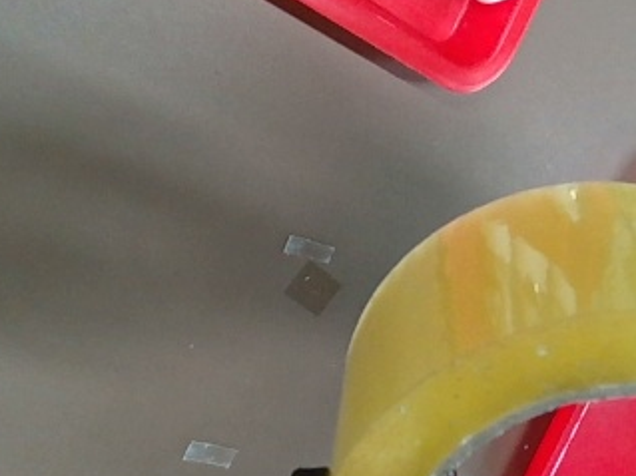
Question: What depth would a depth sensor at the camera report for the yellow roll near [617, 415]?
Answer: 63.5 cm.

Question: From the camera's point of view, is the surface at [148, 281] more than 20 cm away? Write 1 for yes and 0 for no.
Answer: 1

Question: Can you tell how far the surface at [240, 347] is from the camera?
Answer: 44.3 cm.

